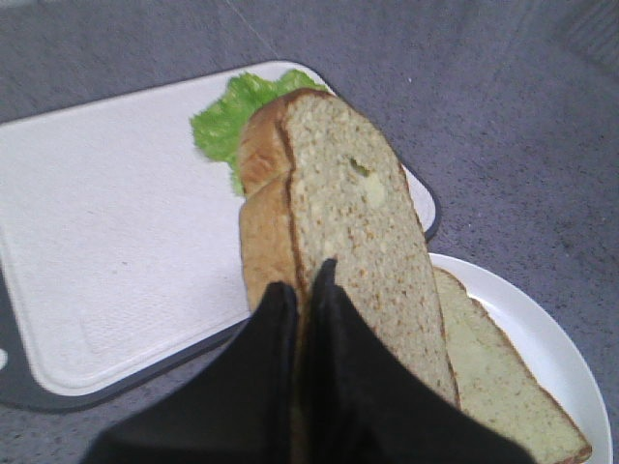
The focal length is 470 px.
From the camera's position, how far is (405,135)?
44.4 cm

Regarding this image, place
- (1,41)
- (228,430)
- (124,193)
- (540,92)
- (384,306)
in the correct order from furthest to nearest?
(540,92) → (1,41) → (124,193) → (384,306) → (228,430)

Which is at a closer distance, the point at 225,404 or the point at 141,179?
the point at 225,404

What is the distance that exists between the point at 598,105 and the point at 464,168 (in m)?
0.21

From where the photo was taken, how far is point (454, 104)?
1.589 ft

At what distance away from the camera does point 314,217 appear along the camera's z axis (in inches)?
5.28

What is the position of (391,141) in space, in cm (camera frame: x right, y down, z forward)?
(7.4, -6.3, 43.5)

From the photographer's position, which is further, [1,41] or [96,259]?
[1,41]

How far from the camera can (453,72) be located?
525 mm

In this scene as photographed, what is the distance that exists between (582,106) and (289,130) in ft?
1.59

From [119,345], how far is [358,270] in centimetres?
19.1

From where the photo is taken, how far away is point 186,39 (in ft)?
1.65

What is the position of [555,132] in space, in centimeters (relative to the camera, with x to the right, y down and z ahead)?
(24.3, -7.7, 47.4)

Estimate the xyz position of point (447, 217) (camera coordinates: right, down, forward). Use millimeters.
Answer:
(111, 5, 383)

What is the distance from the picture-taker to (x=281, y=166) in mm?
135

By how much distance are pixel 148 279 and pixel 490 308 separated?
226mm

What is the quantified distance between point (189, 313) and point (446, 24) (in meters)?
0.48

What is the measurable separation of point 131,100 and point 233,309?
22.6 centimetres

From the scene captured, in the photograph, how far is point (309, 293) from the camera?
0.394 feet

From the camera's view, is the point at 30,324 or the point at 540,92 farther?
the point at 540,92

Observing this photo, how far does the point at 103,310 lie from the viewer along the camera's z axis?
0.29 metres

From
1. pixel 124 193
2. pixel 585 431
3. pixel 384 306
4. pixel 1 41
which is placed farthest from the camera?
pixel 1 41

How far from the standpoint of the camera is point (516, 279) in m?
0.35
